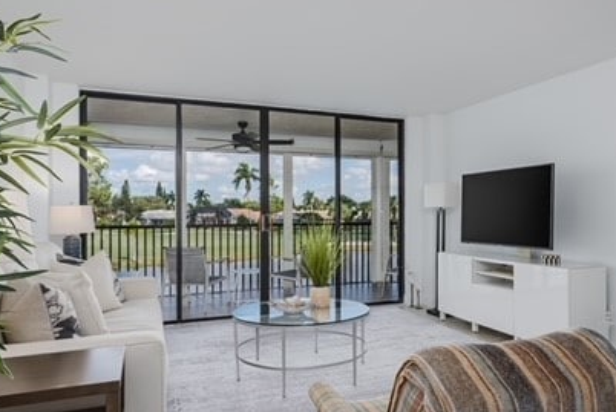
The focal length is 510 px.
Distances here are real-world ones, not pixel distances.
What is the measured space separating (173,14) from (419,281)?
407 centimetres

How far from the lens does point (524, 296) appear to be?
401 centimetres

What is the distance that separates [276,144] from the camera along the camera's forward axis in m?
5.92

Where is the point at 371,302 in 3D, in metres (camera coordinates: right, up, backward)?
(0.79, -1.20, -6.15)

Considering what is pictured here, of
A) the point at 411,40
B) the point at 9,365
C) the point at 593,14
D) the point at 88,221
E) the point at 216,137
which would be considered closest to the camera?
the point at 9,365

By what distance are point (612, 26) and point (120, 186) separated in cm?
463

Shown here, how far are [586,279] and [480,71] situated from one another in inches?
76.2

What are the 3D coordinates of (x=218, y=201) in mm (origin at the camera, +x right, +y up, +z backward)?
(-968, 39, -5783)

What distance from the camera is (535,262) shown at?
4.22 meters

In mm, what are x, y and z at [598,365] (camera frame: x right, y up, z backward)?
(760, -417, -1225)

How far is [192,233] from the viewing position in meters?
5.88

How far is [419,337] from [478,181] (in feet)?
5.39

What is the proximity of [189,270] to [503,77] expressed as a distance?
3.71 meters

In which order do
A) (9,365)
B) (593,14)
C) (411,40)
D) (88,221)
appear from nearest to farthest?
(9,365)
(593,14)
(411,40)
(88,221)

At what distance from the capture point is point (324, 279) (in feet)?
11.8

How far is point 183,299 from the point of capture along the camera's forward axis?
5751 mm

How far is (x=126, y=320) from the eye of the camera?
3375mm

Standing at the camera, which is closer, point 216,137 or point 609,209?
point 609,209

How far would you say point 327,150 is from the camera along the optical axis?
6135 millimetres

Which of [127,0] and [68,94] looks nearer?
[127,0]

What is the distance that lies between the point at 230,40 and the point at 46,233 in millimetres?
2619

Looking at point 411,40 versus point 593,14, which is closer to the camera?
point 593,14

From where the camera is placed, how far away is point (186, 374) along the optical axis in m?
3.68
